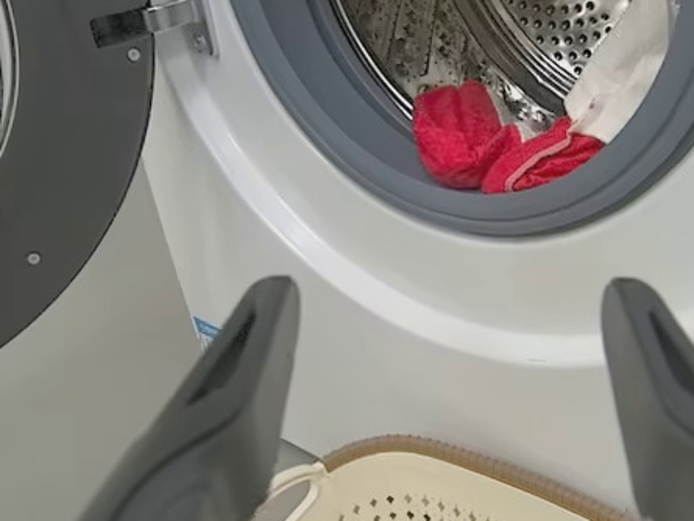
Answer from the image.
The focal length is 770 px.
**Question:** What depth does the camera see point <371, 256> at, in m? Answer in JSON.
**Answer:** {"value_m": 0.544}

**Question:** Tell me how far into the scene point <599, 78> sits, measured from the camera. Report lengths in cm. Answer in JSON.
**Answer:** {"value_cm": 44.4}

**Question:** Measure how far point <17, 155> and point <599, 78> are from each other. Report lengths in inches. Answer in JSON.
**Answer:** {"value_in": 14.2}

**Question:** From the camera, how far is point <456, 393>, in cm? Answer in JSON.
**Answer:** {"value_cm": 52.6}

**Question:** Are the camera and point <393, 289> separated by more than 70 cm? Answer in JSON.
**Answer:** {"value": false}

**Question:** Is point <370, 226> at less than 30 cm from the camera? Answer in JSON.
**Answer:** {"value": false}

